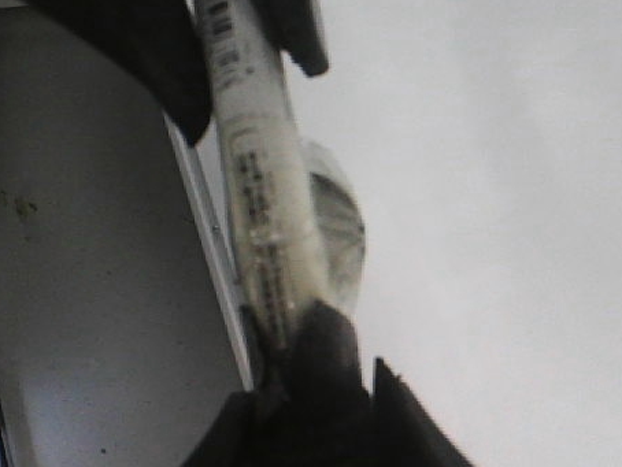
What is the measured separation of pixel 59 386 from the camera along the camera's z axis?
0.969 meters

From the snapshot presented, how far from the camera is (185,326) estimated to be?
1.033m

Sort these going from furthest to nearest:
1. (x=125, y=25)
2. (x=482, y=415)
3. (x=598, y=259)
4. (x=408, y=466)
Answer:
(x=482, y=415)
(x=598, y=259)
(x=125, y=25)
(x=408, y=466)

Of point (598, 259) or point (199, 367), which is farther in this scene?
point (199, 367)

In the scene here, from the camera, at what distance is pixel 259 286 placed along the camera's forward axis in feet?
0.347

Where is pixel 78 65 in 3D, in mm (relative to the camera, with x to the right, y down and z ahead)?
(-376, -272, 1106)

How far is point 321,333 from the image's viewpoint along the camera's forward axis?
103 mm

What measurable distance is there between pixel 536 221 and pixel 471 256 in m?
0.035

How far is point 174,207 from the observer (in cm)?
108.0

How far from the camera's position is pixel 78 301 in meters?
1.008

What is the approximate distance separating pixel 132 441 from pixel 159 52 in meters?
0.947

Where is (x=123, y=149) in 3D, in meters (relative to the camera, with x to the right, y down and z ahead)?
(-0.300, -0.134, 1.088)

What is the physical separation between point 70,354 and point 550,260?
837mm

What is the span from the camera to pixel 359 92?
0.365 metres

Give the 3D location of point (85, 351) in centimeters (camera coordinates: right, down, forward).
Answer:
(-33.2, 17.4, 99.1)

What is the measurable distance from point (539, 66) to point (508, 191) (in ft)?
0.187

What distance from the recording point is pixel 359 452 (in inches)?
3.88

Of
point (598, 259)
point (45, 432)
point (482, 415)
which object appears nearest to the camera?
point (598, 259)

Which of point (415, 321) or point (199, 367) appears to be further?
point (199, 367)

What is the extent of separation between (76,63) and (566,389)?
3.295ft

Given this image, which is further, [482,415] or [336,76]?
[336,76]

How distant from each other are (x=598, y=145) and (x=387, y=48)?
4.68 inches

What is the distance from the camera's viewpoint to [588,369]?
0.971 ft
